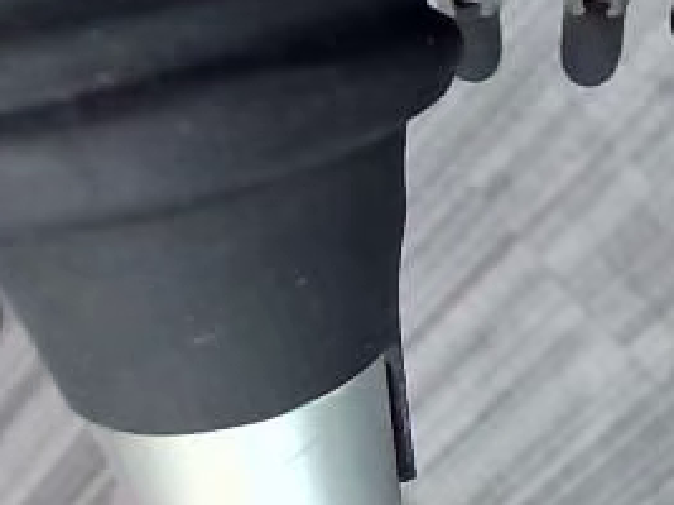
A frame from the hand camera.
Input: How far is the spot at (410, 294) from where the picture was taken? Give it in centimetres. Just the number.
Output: 68.9
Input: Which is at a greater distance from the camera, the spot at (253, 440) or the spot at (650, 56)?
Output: spot at (650, 56)
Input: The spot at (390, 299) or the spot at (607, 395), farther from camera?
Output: spot at (607, 395)
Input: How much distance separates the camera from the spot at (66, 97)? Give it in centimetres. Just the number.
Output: 5.2
